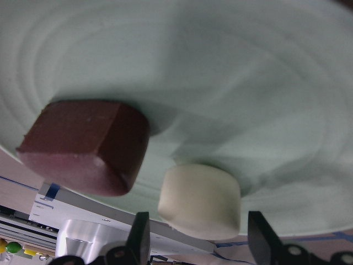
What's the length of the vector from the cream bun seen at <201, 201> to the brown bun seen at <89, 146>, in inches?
Roughly 2.7 in.
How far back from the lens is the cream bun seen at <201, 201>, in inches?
Roughly 5.5 in.
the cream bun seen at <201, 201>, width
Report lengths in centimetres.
Roughly 4.8 cm.
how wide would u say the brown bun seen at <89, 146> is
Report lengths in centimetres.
Roughly 5.6 cm.
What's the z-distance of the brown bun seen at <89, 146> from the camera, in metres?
Roughly 0.102 m.
